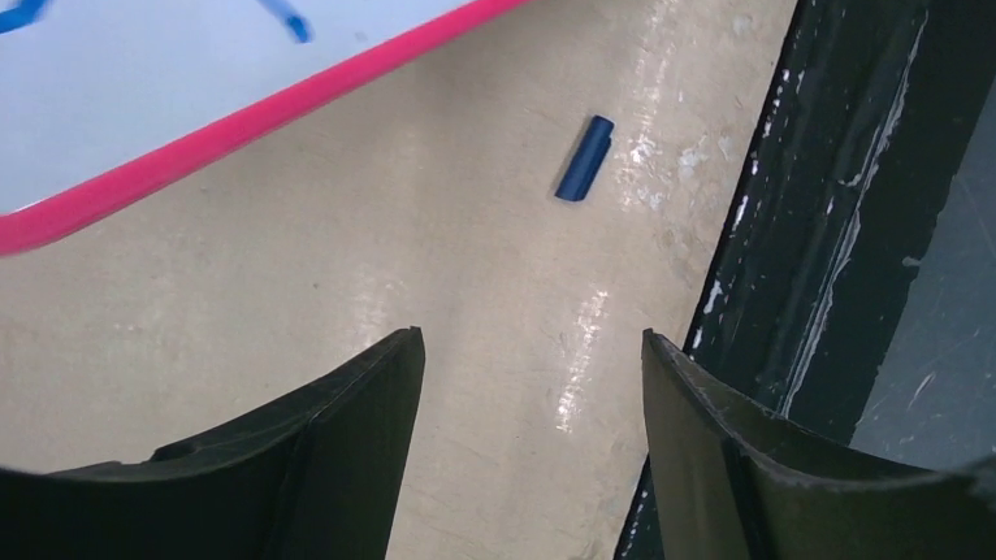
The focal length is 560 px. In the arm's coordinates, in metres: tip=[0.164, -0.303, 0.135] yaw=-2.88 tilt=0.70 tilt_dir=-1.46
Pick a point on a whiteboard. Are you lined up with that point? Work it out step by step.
Whiteboard: pixel (165, 30)
Going straight down, the gripper lands at: (505, 263)
Error right in the picture ≈ -0.070 m
Error up in the picture ≈ 0.072 m
Picture right, in the arm's axes = (cos(yaw), sin(yaw)) = (cos(-2.88), sin(-2.88)) = (-0.966, -0.259)
Picture up, in the arm's axes = (-sin(yaw), cos(yaw)) = (0.259, -0.966)
Move = error right · picture right + error up · picture up = -0.070 · (-0.966, -0.259) + 0.072 · (0.259, -0.966) = (0.086, -0.051) m
Goal = tip + move = (0.164, -0.303) + (0.086, -0.051) = (0.250, -0.354) m
Length of the move = √(0.086² + (-0.051)²) = 0.100 m
Lined up (within 0.02 m)? 0.100 ≥ 0.02, so no
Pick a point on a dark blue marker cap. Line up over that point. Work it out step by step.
Dark blue marker cap: pixel (593, 144)
Going straight down, the gripper lands at: (505, 263)
Error right in the picture ≈ 0.041 m
Error up in the picture ≈ 0.057 m
Picture right, in the arm's axes = (cos(yaw), sin(yaw)) = (cos(-2.88), sin(-2.88)) = (-0.966, -0.259)
Picture up, in the arm's axes = (-sin(yaw), cos(yaw)) = (0.259, -0.966)
Move = error right · picture right + error up · picture up = 0.041 · (-0.966, -0.259) + 0.057 · (0.259, -0.966) = (-0.025, -0.066) m
Goal = tip + move = (0.164, -0.303) + (-0.025, -0.066) = (0.139, -0.369) m
Length of the move = √((-0.025)² + (-0.066)²) = 0.071 m
Lined up before the move (within 0.02 m)? 0.071 ≥ 0.02, so no
